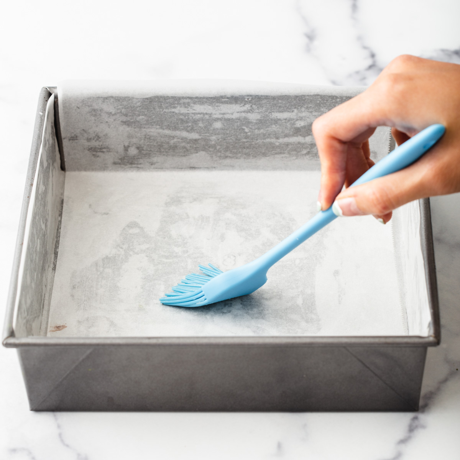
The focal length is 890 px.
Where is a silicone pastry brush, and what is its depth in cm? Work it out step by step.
Location: (258, 267)
Endpoints: (166, 304), (444, 129)
Apparent size = √((444 − 166)² + (304 − 129)²) = 328 px
True size ≈ 17.8 cm
Depth = focal length × true size / apparent size = 890 × 17.8 / 328 = 48.3 cm
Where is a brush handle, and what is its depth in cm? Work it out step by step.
Location: (373, 173)
Endpoints: (261, 265), (442, 126)
Apparent size = √((442 − 261)² + (265 − 126)²) = 228 px
True size ≈ 10.5 cm
Depth = focal length × true size / apparent size = 890 × 10.5 / 228 = 41.0 cm
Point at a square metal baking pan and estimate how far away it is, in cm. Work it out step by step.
Location: (189, 354)
Endpoints: (22, 209), (418, 405)
Apparent size = √((418 − 22)² + (405 − 209)²) = 442 px
True size ≈ 21.3 cm
Depth = focal length × true size / apparent size = 890 × 21.3 / 442 = 42.9 cm
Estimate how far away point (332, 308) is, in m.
0.488
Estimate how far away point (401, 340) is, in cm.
40.8
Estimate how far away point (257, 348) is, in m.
0.409
